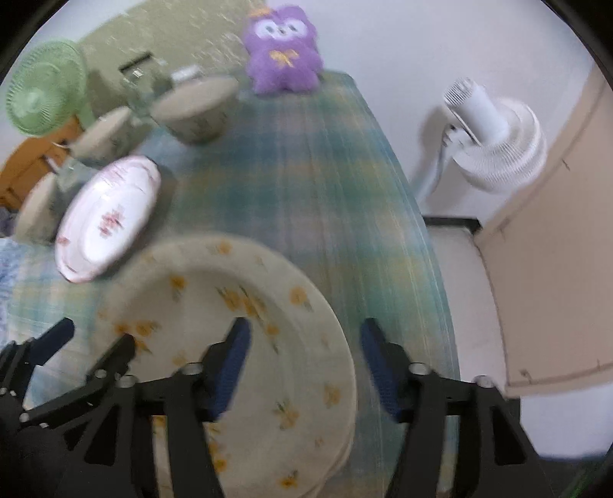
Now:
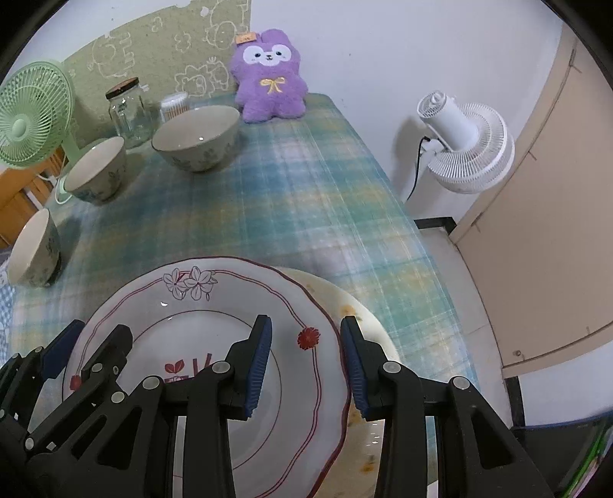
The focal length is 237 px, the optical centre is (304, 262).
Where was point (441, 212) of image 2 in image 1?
[467, 212]
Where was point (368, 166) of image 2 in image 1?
[376, 144]
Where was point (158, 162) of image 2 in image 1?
[162, 131]
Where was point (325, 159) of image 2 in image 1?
[329, 134]
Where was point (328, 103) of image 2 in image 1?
[345, 80]
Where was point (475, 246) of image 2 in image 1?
[497, 252]
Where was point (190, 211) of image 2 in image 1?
[180, 178]
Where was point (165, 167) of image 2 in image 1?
[167, 135]
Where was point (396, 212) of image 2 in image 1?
[398, 194]
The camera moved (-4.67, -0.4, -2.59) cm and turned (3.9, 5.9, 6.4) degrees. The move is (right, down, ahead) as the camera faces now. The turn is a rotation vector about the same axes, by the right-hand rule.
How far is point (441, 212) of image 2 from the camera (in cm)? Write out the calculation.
Match in image 1: (467, 212)
Lens distortion: too large to triangulate
Depth by eye ≈ 109.8 cm
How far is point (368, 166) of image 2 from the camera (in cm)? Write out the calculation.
Match in image 1: (376, 144)
Lens distortion: too large to triangulate
Depth by eye ≈ 32.4 cm
